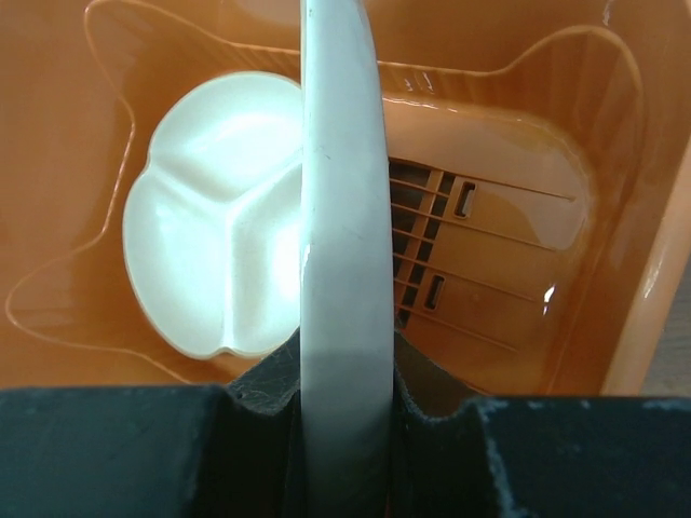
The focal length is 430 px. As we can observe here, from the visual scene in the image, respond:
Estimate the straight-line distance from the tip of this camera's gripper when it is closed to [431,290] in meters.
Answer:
0.145

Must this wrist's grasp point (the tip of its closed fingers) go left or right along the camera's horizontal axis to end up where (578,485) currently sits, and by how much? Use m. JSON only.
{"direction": "right", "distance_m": 0.017}

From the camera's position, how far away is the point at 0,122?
0.906 ft

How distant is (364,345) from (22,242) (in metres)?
0.333

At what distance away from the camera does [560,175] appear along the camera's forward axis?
0.842ft

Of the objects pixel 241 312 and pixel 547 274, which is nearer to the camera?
pixel 547 274

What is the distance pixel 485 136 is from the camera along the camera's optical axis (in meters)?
0.275

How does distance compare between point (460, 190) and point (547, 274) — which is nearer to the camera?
point (547, 274)

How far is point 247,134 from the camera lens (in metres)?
0.310

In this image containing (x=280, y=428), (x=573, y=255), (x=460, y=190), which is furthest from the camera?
(x=460, y=190)

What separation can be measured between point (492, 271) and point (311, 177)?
0.694 feet

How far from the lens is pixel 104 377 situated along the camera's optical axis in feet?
0.931

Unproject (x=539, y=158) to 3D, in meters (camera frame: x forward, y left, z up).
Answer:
(0.262, -0.115, 0.067)

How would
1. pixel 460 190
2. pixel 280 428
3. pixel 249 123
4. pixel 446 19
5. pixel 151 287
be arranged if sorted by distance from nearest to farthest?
pixel 280 428 < pixel 446 19 < pixel 460 190 < pixel 249 123 < pixel 151 287

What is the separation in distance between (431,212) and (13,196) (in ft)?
0.955

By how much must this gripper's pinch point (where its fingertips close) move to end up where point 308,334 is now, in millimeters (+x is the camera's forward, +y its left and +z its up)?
(-70, 7, 5)

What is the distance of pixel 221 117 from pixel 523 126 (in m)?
0.213

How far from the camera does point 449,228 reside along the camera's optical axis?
282 millimetres

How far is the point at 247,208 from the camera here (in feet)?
1.002

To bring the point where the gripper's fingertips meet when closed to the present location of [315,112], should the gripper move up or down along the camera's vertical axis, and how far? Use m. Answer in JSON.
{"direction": "up", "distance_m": 0.049}

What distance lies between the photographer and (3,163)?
0.284 meters

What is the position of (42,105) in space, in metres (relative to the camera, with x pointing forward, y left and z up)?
(0.291, 0.216, 0.111)

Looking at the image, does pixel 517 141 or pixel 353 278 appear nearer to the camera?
pixel 353 278

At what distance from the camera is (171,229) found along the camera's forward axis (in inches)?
13.11

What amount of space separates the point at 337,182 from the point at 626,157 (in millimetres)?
169

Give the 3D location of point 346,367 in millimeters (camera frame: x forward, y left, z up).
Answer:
(79, 2, -19)

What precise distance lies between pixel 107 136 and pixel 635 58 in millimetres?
350
